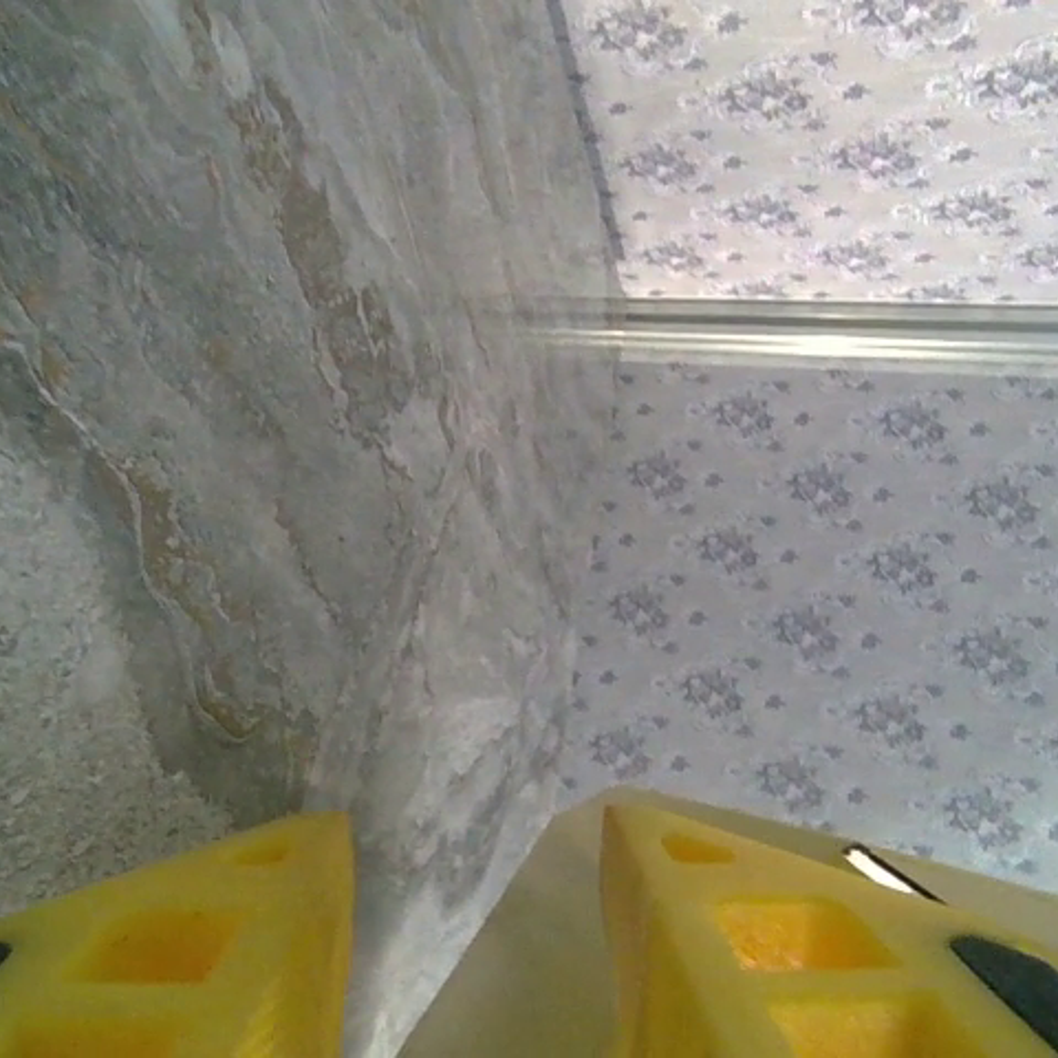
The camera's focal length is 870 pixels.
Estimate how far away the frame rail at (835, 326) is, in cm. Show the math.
Real size ≈ 5.0 cm
Edge pixels: (834, 364), (836, 303)
Size in the image = √((836 − 834)² + (364 − 303)²) = 61 px
Depth = focal length × real size ÷ size in the image = 870 × 5.0 ÷ 61 = 71.3 cm
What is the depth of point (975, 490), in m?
0.656
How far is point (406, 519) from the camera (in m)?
0.311
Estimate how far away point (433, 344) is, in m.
0.317
